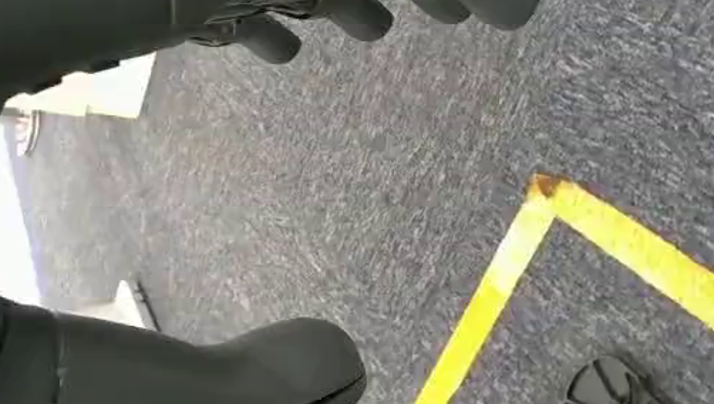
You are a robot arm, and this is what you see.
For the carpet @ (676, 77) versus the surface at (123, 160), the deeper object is the surface at (123, 160).
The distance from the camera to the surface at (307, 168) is 93.4 cm.
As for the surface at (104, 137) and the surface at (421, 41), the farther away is the surface at (104, 137).
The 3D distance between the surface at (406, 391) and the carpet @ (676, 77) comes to 47.9 cm.
